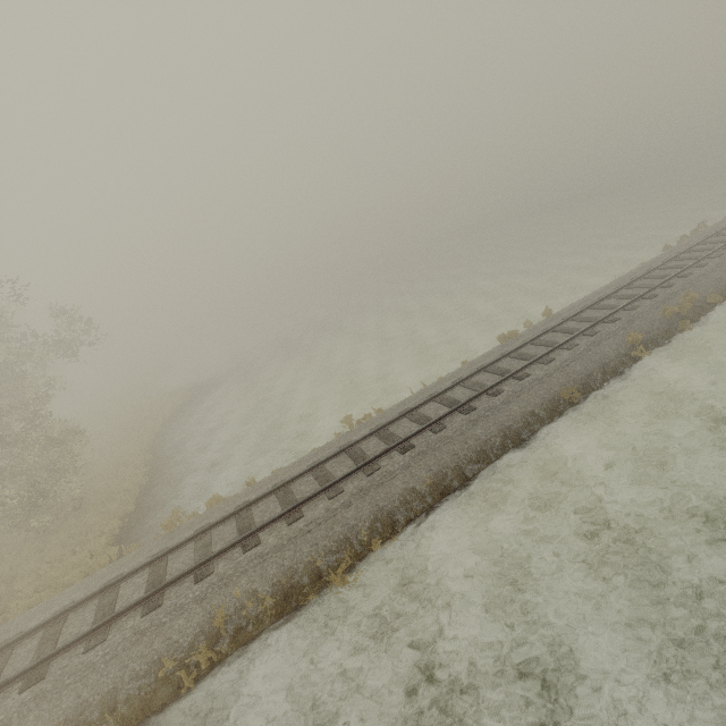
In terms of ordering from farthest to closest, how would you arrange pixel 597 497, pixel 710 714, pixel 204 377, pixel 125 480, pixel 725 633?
pixel 204 377 > pixel 125 480 > pixel 597 497 > pixel 725 633 > pixel 710 714

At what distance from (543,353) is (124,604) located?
54.3ft

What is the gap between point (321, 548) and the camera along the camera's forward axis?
389 inches

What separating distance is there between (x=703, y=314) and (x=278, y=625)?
64.2 ft

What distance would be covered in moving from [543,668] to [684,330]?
14.3 meters

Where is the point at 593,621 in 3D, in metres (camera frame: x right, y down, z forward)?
(4.53, 5.06, 7.12)

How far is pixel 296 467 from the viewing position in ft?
46.1

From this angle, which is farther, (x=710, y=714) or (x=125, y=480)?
(x=125, y=480)

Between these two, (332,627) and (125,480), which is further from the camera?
(125,480)

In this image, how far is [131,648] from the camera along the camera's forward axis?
896cm

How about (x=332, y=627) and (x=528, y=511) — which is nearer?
(x=332, y=627)

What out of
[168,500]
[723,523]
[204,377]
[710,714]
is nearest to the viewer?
[710,714]

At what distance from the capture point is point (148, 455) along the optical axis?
21.7m

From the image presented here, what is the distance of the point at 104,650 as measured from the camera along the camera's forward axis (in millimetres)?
9008

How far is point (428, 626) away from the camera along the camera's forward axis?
26.2 feet

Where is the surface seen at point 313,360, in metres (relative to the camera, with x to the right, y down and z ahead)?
(-4.13, -0.24, 30.39)

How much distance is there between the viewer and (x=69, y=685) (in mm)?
8562

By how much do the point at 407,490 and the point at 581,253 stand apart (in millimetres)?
32810

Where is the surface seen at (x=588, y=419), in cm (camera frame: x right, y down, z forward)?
(773, 193, 1247)

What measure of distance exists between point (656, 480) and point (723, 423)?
3165 mm

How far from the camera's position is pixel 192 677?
8.05 meters
